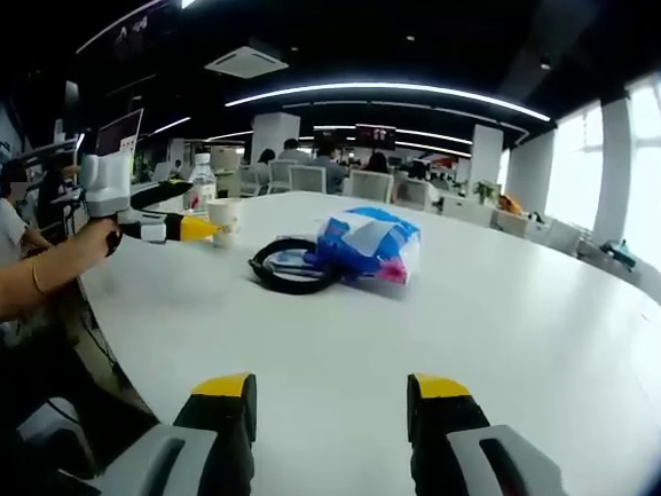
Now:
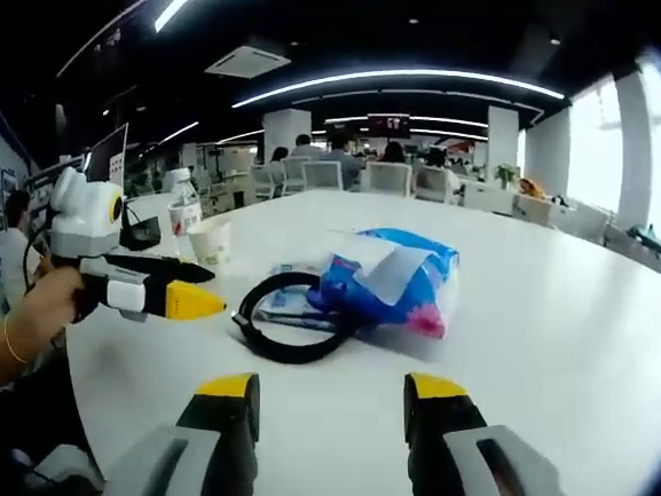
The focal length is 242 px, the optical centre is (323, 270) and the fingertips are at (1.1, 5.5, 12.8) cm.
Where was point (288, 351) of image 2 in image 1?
[290, 285]
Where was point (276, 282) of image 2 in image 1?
[280, 245]
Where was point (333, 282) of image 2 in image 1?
[327, 241]
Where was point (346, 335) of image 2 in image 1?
[334, 280]
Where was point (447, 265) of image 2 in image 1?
[409, 233]
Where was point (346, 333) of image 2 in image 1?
[334, 279]
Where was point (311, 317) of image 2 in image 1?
[307, 269]
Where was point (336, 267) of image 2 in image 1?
[328, 233]
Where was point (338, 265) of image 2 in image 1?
[330, 231]
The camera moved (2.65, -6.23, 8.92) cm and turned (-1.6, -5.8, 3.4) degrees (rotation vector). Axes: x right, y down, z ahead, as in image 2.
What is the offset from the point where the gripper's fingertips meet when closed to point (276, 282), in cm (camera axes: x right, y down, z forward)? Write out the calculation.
Same point in image 1: (280, 245)
Lens distortion: small
With the camera's turn undone = (280, 245) rotated by (1.6, 5.8, -3.4) degrees = (303, 240)
Parallax in y = 240 - 282 = -42 px
Pixels from centre = 240 - 270 = -30 px
Depth = (focal length * move down - pixels from centre * move ahead) / parallax = (242 * (-6.23) - (-30) * 8.92) / (-42) = (-1507.66 - (-267.6)) / (-42) = -1240.06 / (-42) = 29.5 cm
Right of the camera = (x - centre x) * depth / focal length = (276 - 323) * 29.5 / 242 = -5.7 cm
Down from the camera = (y - centre y) * depth / focal length = (282 - 270) * 29.5 / 242 = 1.5 cm
Offset = (right, down, depth) - fingertips = (-5.7, 1.5, 29.5) - (1.1, 5.5, 12.8) = (-6.8, -4.0, 16.7) cm
Between the fingers? no
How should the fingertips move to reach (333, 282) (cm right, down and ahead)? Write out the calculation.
Same point in image 1: (327, 241)
Lens distortion: small
With the camera's turn undone = (327, 241) rotated by (1.6, 5.8, -3.4) degrees = (350, 233)
Parallax in y = 233 - 282 = -49 px
Pixels from centre = 233 - 270 = -37 px
Depth = (focal length * move down - pixels from centre * move ahead) / parallax = (242 * (-6.23) - (-37) * 8.92) / (-49) = (-1507.66 - (-330.04)) / (-49) = -1177.62 / (-49) = 24.0 cm
Right of the camera = (x - centre x) * depth / focal length = (333 - 323) * 24.0 / 242 = 1.0 cm
Down from the camera = (y - centre y) * depth / focal length = (282 - 270) * 24.0 / 242 = 1.2 cm
Offset = (right, down, depth) - fingertips = (1.0, 1.2, 24.0) - (1.1, 5.5, 12.8) = (-0.1, -4.3, 11.2) cm
Between the fingers? no
